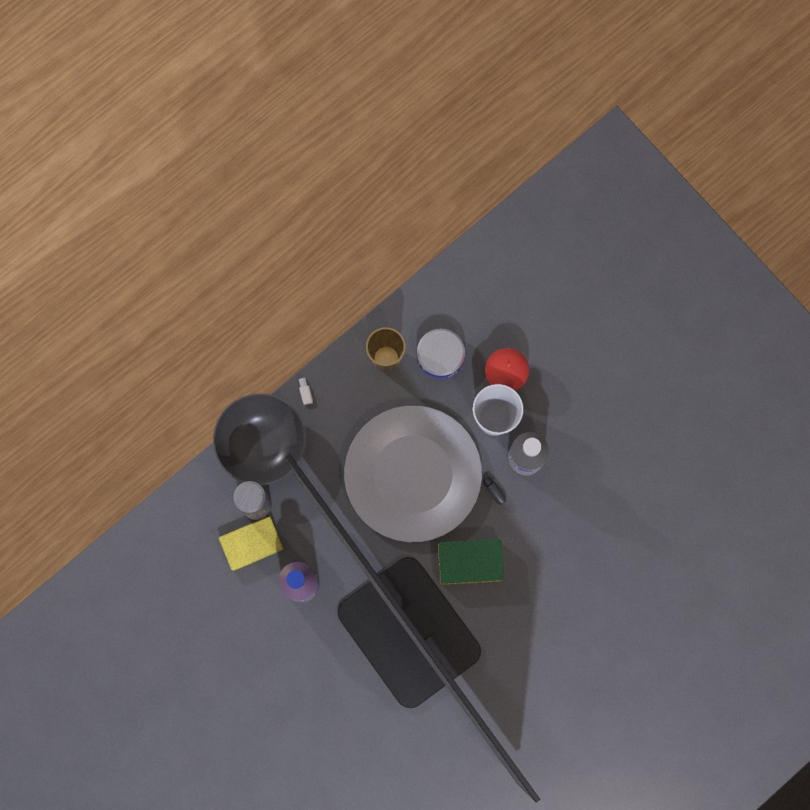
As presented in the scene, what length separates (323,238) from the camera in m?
3.663

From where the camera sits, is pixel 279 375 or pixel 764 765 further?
pixel 279 375

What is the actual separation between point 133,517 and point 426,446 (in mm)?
528

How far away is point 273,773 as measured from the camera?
8.392 feet

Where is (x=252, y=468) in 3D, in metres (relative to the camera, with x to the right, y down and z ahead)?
(-0.268, 0.111, 2.638)

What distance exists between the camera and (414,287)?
270.5cm

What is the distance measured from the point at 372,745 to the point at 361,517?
38.9cm

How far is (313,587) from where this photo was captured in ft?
8.211

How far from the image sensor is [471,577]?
2.579m

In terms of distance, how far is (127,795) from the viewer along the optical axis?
255.1cm

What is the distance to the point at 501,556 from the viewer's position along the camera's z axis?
258.5 centimetres

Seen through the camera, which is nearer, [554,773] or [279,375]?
[554,773]

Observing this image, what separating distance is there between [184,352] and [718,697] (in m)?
1.612

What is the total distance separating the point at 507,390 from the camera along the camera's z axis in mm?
2585

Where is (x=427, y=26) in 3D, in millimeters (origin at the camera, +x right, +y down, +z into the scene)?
(56, -945, 3758)

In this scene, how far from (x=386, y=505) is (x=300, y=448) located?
180 mm

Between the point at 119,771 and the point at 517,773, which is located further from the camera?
the point at 119,771

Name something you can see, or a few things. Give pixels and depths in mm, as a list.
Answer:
- can [441,353]: 2648 mm
- plug [494,491]: 2622 mm
